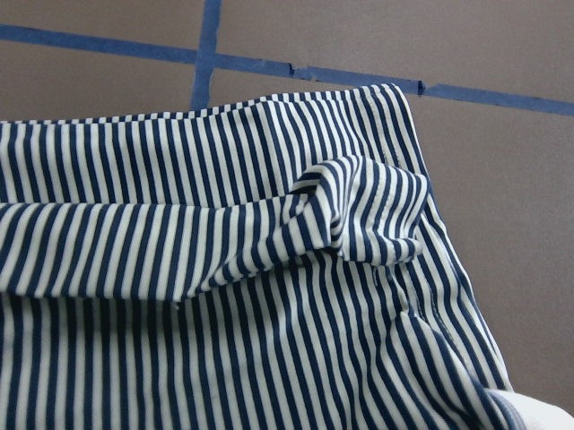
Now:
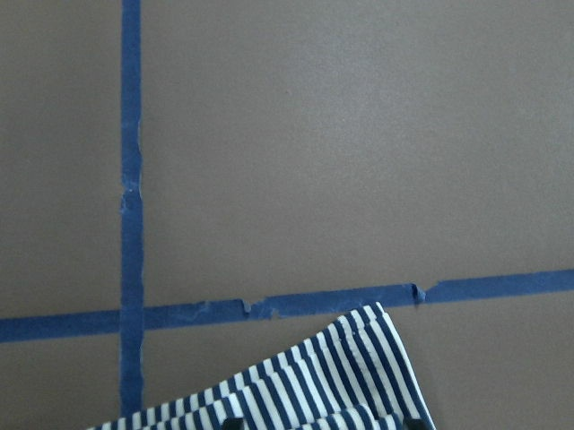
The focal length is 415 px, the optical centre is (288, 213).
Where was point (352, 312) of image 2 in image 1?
[372, 85]
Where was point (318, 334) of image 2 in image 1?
[346, 90]
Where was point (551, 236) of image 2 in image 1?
[524, 75]
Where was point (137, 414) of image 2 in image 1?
[205, 111]
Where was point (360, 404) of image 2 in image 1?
[370, 140]
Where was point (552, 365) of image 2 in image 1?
[515, 153]
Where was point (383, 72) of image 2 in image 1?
out of view
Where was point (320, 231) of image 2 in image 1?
[354, 34]
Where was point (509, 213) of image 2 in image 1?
[496, 54]
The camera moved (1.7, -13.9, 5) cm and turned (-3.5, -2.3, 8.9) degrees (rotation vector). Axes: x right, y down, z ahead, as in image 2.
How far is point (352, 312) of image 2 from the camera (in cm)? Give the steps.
In image 1: (372, 85)
Lens distortion: small
With the camera's turn undone = (372, 85) rotated by (3.5, 2.3, -8.9) degrees = (368, 42)
Shift in y = 42 − 312 = -270 px
Pixels from centre = 42 − 213 = -171 px
Depth = (focal length × move down − pixels from centre × move ahead) ÷ shift = (415 × (-13.9) − (-171) × 5) ÷ (-270) = (-5768.5 − (-855)) ÷ (-270) = -4913.5 ÷ (-270) = 18.2 cm
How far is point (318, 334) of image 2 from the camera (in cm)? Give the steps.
In image 1: (346, 90)
Lens distortion: small
With the camera's turn undone = (346, 90) rotated by (3.5, 2.3, -8.9) degrees = (342, 52)
Shift in y = 52 − 334 = -282 px
Pixels from centre = 52 − 213 = -161 px
Depth = (focal length × move down − pixels from centre × move ahead) ÷ shift = (415 × (-13.9) − (-161) × 5) ÷ (-282) = (-5768.5 − (-805)) ÷ (-282) = -4963.5 ÷ (-282) = 17.6 cm
